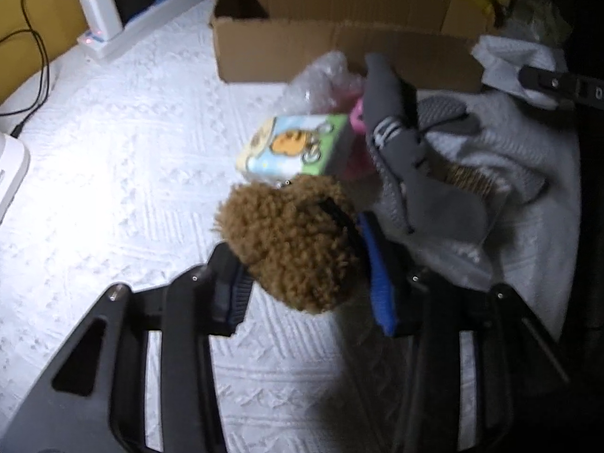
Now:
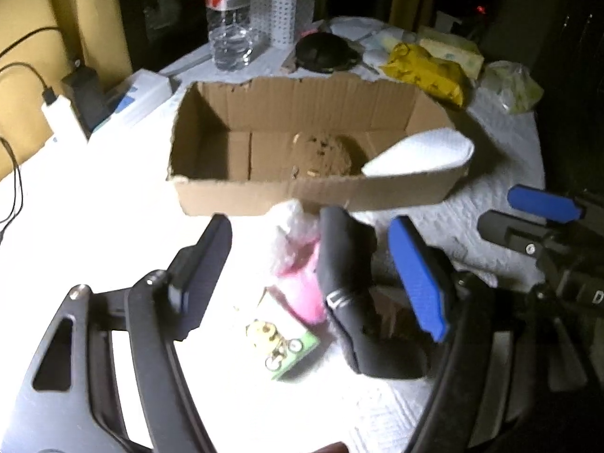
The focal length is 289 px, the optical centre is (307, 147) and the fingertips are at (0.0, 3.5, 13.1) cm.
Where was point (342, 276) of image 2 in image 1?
[390, 105]
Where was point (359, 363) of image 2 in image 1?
[409, 213]
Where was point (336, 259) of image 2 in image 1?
[384, 89]
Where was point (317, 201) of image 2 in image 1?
[361, 58]
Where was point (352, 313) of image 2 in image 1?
[403, 145]
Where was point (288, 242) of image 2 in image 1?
[332, 88]
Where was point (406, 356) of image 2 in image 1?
[465, 207]
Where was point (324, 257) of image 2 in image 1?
[370, 89]
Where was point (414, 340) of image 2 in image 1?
[469, 191]
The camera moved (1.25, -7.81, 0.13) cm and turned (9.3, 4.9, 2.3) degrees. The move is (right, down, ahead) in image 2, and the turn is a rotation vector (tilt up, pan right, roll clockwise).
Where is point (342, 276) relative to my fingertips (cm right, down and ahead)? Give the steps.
In image 1: (390, 105)
Lens distortion: too large to triangulate
Depth ≈ 16.2 cm
Right of the camera ≈ 2.1 cm
Down from the camera ≈ 7.9 cm
From the fingertips = (right, down, depth) - fingertips = (2.1, 7.9, 16.2) - (0.0, 3.5, 13.1) = (2.1, 4.4, 3.1) cm
If I closed now, would that point be between the fingertips? no
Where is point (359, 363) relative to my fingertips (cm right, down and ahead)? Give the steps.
In image 1: (409, 213)
Lens distortion: too large to triangulate
Depth ≈ 13.9 cm
Right of the camera ≈ 3.2 cm
Down from the camera ≈ 13.4 cm
From the fingertips = (right, down, depth) - fingertips = (3.2, 13.4, 13.9) - (0.0, 3.5, 13.1) = (3.2, 9.9, 0.8) cm
If I closed now, would that point be between the fingertips? no
